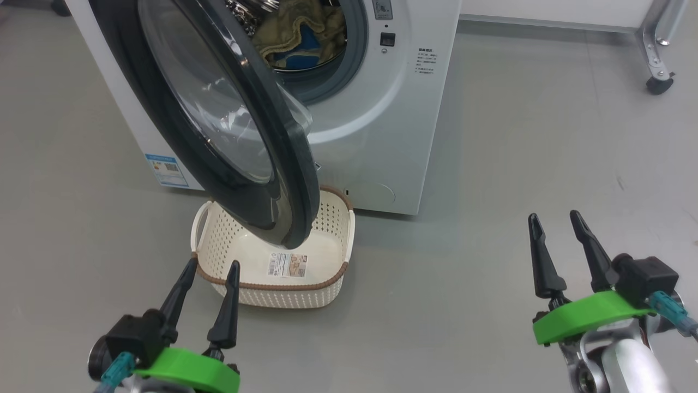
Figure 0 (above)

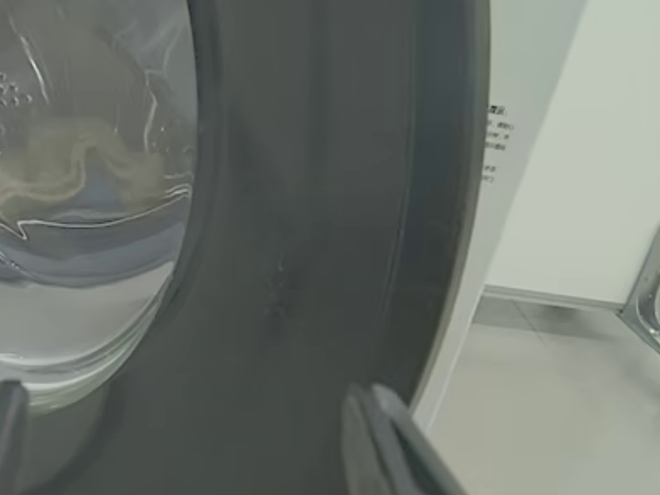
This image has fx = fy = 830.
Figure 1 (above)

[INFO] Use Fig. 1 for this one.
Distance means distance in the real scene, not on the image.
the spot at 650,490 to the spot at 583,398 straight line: 201 millimetres
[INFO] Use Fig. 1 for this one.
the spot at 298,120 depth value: 216 millimetres
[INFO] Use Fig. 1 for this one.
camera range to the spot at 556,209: 1313 millimetres
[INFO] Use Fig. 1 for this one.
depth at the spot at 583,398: 1244 millimetres
